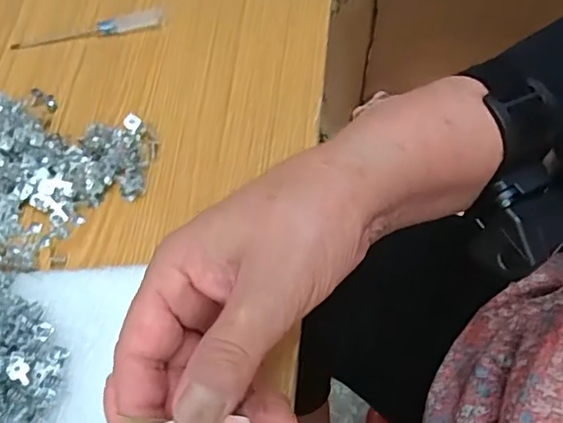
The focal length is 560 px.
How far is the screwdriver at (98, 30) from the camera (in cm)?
41.9
